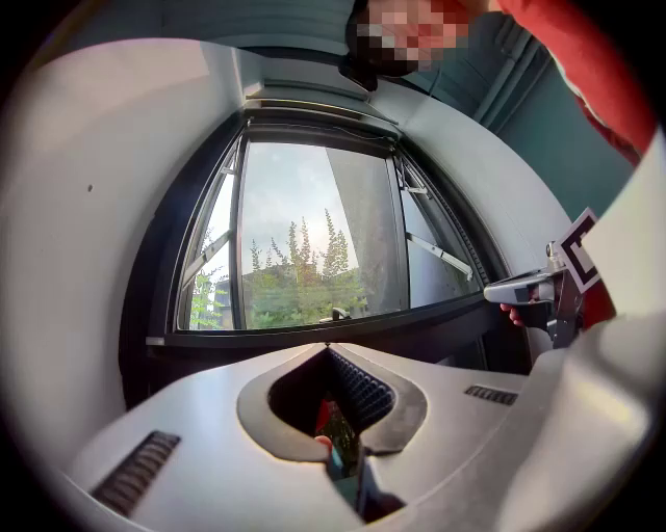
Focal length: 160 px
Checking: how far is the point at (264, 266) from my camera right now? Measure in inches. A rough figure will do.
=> roughly 21 in
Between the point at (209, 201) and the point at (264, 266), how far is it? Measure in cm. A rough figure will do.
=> roughly 27 cm
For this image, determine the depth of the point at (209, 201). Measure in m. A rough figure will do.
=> roughly 0.34 m
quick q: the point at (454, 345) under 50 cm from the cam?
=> yes
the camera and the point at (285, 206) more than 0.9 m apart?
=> no
